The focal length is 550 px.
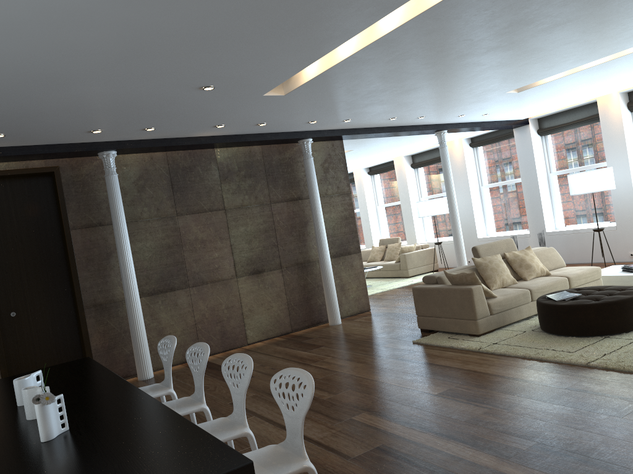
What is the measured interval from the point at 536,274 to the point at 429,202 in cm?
506

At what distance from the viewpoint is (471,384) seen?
4.68m

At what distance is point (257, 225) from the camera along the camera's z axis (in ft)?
26.9

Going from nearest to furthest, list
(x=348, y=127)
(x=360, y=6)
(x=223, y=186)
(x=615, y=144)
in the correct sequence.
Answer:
(x=360, y=6) < (x=223, y=186) < (x=348, y=127) < (x=615, y=144)

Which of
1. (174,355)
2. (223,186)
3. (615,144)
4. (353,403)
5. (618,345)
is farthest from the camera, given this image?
(615,144)

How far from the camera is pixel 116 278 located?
23.2 feet

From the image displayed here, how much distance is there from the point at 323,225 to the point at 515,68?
3519 mm

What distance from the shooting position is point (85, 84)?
4.47 m

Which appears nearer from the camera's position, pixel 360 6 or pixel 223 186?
pixel 360 6

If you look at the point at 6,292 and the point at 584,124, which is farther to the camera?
the point at 584,124

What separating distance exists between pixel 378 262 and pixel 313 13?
10.4 meters

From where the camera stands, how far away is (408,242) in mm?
14686

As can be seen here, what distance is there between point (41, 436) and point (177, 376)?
421 centimetres

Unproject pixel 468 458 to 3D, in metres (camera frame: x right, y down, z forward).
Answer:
(0.93, 1.35, 3.34)

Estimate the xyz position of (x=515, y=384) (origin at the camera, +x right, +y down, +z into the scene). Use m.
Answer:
(1.64, 1.21, 4.51)

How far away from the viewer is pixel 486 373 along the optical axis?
16.1ft

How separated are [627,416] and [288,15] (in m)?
3.47

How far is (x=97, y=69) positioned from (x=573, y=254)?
9.52 metres

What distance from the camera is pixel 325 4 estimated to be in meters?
3.64

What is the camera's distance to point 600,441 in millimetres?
3283

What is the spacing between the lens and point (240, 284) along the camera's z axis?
7972mm

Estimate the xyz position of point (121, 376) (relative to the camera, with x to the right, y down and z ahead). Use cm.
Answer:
(-250, 178, 701)

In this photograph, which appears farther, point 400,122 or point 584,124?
point 584,124
